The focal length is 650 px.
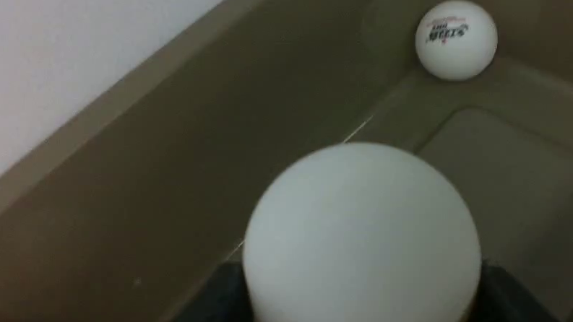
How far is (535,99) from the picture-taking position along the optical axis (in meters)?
0.32

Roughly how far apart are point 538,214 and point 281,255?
204 mm

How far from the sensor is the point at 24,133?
0.25 meters

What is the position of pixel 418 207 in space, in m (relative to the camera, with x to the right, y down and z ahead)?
(0.021, 0.008, 0.105)

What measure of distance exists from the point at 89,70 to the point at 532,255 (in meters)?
0.19

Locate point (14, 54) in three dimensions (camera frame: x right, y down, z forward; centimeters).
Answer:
(-9.2, -3.6, 23.1)

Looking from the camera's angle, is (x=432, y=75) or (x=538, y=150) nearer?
(x=538, y=150)

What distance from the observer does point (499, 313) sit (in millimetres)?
97

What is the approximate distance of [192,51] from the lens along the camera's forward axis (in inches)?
10.00

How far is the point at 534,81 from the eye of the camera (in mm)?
323

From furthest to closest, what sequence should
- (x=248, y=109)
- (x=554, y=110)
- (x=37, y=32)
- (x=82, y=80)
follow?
1. (x=554, y=110)
2. (x=248, y=109)
3. (x=82, y=80)
4. (x=37, y=32)

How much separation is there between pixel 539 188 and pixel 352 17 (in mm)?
116

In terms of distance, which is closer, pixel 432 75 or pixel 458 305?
pixel 458 305

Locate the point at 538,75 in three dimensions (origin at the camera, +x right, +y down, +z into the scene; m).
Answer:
(0.129, -0.044, 0.324)

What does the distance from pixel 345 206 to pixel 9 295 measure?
0.18 metres

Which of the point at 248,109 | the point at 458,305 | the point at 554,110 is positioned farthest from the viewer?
the point at 554,110

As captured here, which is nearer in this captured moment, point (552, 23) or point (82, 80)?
point (82, 80)

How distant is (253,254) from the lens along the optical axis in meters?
0.11

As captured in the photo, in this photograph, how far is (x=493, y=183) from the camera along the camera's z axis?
0.29 m

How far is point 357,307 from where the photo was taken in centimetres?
9.9

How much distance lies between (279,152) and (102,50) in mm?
92

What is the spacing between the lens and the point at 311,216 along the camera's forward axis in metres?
0.10
